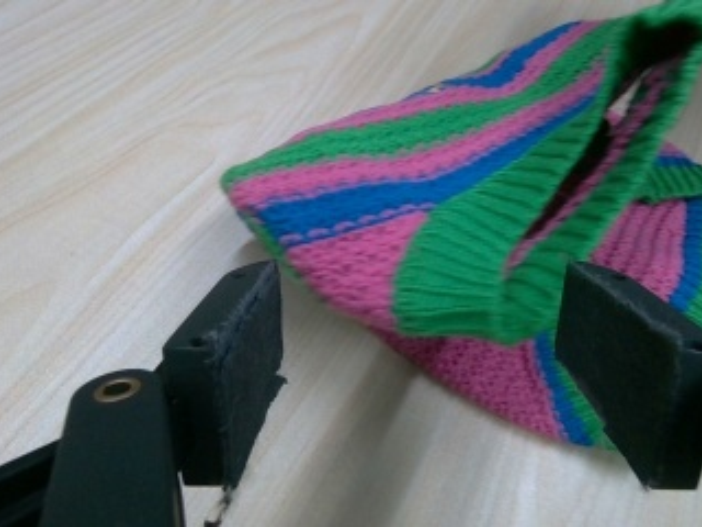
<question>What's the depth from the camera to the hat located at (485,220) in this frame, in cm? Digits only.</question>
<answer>12.6</answer>
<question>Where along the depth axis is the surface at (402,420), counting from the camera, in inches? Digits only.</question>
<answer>5.6</answer>
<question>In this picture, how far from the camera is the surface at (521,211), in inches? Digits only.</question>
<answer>5.0</answer>
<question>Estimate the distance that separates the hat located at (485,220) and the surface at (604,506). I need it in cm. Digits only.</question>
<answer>9.1</answer>
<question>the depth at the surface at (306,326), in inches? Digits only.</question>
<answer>6.2</answer>
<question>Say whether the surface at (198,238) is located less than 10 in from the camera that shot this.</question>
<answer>Yep</answer>
